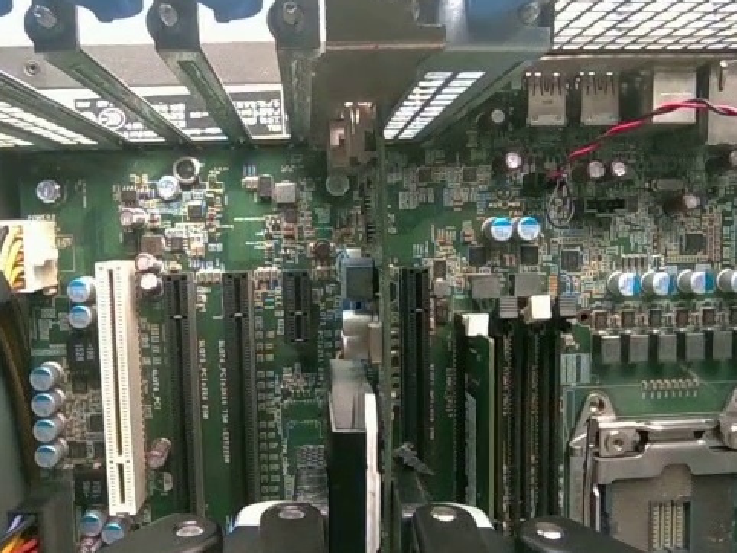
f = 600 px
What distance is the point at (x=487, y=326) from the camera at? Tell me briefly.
Looking through the camera, the point at (x=487, y=326) is about 201 millimeters away.
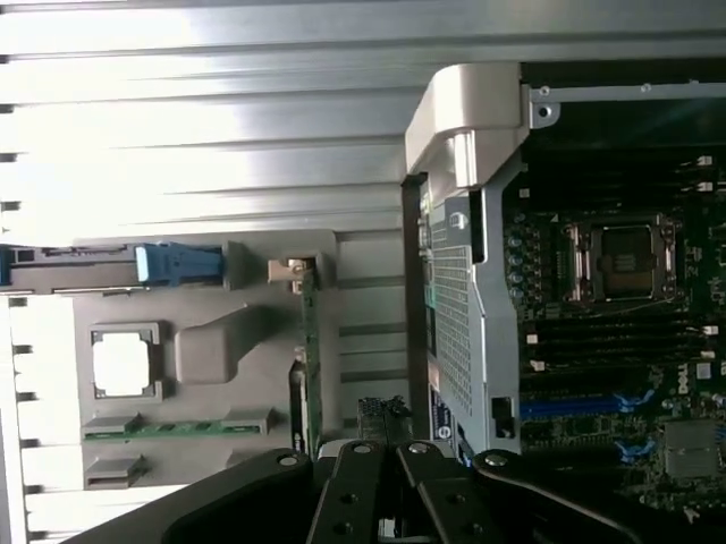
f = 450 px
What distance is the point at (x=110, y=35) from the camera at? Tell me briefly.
Looking through the camera, the point at (x=110, y=35) is about 369 millimeters away.
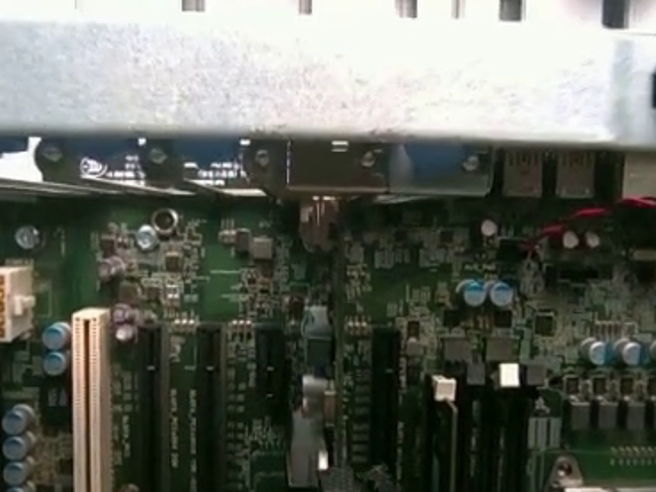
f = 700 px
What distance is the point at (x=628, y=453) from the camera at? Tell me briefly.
Looking through the camera, the point at (x=628, y=453) is about 255 millimeters away.
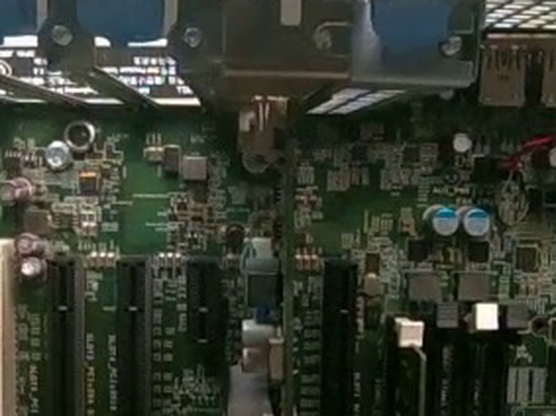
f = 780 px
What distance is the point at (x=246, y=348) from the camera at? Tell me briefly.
Looking through the camera, the point at (x=246, y=348) is about 179 millimeters away.
